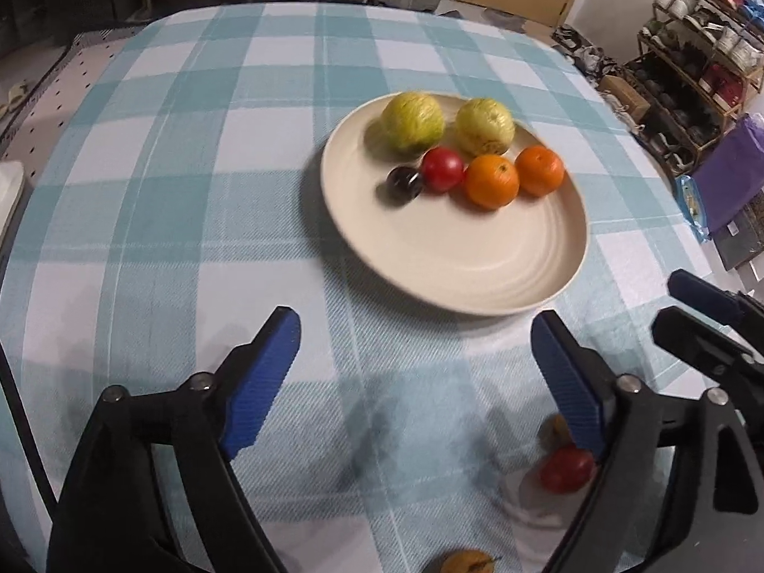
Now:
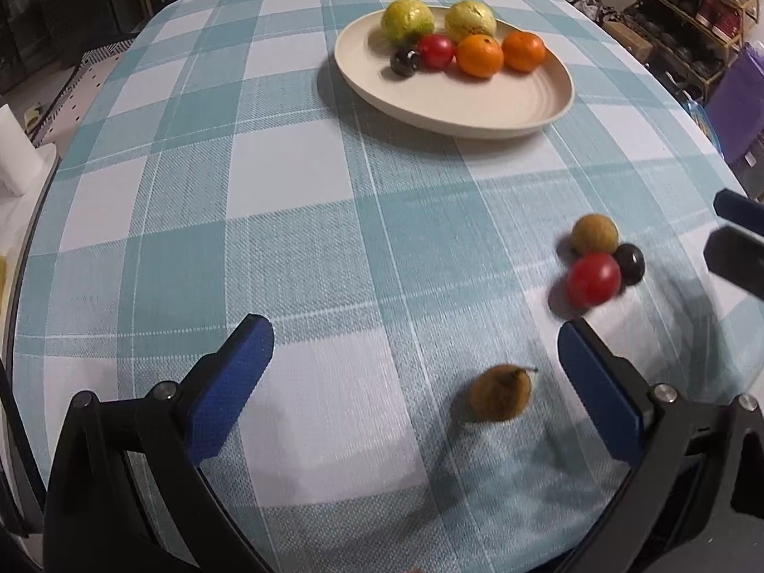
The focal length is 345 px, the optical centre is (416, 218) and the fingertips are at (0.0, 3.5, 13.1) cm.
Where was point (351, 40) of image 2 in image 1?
[345, 138]
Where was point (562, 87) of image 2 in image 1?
[575, 220]
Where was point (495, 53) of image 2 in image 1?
[510, 182]
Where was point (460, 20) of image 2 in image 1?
[475, 129]
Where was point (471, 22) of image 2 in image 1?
[488, 133]
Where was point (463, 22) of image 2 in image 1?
[479, 132]
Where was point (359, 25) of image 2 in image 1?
[356, 117]
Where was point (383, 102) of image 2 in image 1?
[374, 262]
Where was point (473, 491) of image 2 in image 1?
out of view
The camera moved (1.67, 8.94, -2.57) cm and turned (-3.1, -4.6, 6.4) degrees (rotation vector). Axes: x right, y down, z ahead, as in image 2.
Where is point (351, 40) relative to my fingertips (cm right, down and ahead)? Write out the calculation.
Match in image 1: (345, 138)
Lens distortion: too large to triangulate
Depth ≈ 26.2 cm
Right of the camera ≈ -5.5 cm
Down from the camera ≈ -15.2 cm
Offset = (right, down, depth) - fingertips = (-5.5, -15.2, 26.2) - (0.0, 3.5, 13.1) = (-5.5, -18.7, 13.1) cm
If I closed now, would that point be between the fingertips? no
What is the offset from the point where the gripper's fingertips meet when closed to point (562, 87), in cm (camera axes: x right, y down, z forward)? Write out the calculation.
Match in image 1: (575, 220)
Lens distortion: too large to triangulate
Depth ≈ 25.9 cm
Right of the camera ≈ 12.5 cm
Down from the camera ≈ -11.2 cm
Offset = (right, down, depth) - fingertips = (12.5, -11.2, 25.9) - (0.0, 3.5, 13.1) = (12.5, -14.7, 12.8) cm
If I closed now, would that point be between the fingertips? no
